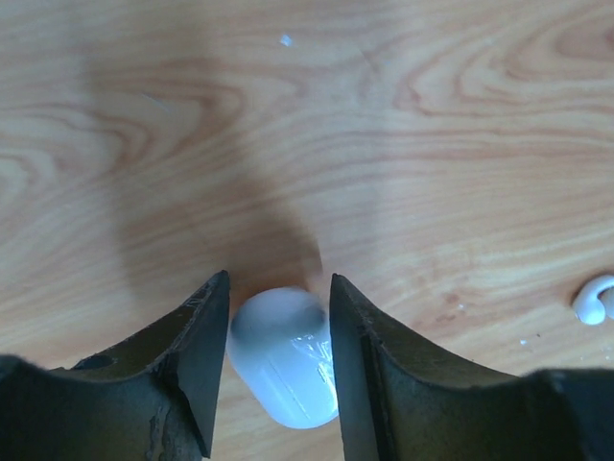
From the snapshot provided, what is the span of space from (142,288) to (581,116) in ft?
0.561

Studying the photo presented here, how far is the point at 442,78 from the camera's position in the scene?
0.136m

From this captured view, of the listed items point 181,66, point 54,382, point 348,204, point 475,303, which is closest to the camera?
point 54,382

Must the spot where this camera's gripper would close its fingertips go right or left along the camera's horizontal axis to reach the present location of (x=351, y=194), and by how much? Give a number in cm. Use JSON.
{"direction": "right", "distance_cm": 2.6}

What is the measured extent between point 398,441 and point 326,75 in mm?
101

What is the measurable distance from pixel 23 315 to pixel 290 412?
0.322 feet

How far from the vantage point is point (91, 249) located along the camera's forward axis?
132 millimetres

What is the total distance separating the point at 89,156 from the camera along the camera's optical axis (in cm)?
11.9

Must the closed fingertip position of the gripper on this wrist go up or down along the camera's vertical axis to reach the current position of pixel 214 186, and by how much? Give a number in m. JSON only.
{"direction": "up", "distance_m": 0.033}

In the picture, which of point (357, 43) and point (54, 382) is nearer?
point (54, 382)

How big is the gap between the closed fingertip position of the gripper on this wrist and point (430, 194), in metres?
0.064

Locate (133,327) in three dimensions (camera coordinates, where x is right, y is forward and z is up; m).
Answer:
(-0.065, 0.151, -0.036)

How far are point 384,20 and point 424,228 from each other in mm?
76

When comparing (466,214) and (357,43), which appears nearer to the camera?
(357,43)

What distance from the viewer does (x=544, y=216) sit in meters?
0.175

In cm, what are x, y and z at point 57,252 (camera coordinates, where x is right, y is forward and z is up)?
(-8.1, 13.0, -0.7)

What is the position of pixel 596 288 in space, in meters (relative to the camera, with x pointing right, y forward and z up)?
(0.134, 0.199, -0.027)

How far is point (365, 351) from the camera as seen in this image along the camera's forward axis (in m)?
0.086

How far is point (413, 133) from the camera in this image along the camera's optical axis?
0.142m

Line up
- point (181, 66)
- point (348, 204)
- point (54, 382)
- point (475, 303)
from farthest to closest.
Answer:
point (475, 303)
point (348, 204)
point (181, 66)
point (54, 382)

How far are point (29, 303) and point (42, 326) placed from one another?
11mm

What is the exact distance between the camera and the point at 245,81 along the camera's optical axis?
12.0 centimetres

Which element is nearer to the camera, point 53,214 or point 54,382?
point 54,382

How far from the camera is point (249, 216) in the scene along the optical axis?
14.2 centimetres

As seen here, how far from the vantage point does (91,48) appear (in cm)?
10.6

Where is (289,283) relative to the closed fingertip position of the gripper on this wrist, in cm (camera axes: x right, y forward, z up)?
(0.3, 1.0, -0.2)
